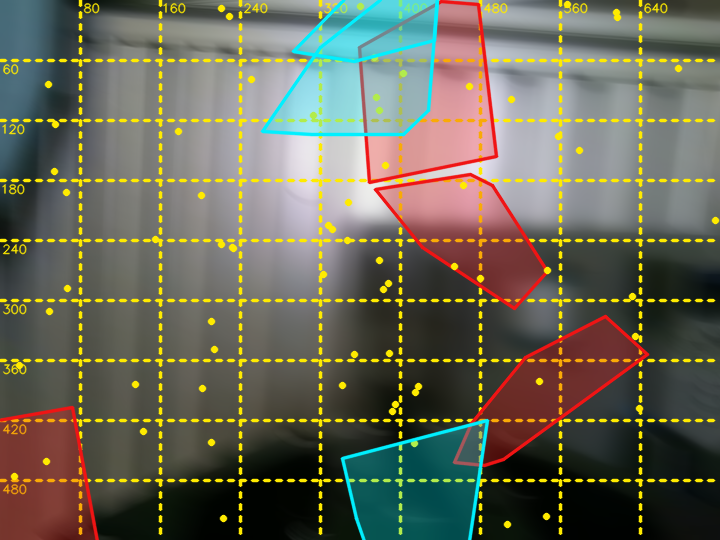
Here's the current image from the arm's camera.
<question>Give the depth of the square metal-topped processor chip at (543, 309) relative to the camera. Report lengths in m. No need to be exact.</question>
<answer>0.24 metres</answer>
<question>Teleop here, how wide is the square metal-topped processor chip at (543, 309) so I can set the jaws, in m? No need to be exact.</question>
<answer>0.04 metres</answer>
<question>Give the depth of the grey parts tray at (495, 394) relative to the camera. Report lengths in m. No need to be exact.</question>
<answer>0.25 metres</answer>
